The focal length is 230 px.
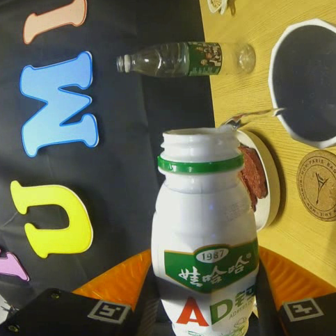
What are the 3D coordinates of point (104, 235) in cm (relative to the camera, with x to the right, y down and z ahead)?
(-21.9, 25.3, 70.8)

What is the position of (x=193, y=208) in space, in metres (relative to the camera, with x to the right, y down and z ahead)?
(0.010, 0.019, 0.094)

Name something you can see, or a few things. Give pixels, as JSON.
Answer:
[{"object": "green neck ring", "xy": [201, 168]}]

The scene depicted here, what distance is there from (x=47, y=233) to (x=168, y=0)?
3.345ft

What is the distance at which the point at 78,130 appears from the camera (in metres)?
0.664

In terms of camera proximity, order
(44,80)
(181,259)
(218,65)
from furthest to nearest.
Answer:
(44,80)
(218,65)
(181,259)

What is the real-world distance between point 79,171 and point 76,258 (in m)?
0.362

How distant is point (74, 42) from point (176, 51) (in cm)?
54.7

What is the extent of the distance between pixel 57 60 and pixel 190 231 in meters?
0.798

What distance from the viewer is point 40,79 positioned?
2.093 ft

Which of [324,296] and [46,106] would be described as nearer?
[324,296]

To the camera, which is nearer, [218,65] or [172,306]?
[172,306]

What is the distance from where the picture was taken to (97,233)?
70.6 cm

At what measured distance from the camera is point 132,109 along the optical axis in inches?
25.78

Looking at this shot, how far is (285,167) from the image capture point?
0.300 metres

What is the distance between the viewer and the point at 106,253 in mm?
716

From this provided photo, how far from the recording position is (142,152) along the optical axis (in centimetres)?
67.2

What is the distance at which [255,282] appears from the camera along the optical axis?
0.105 m
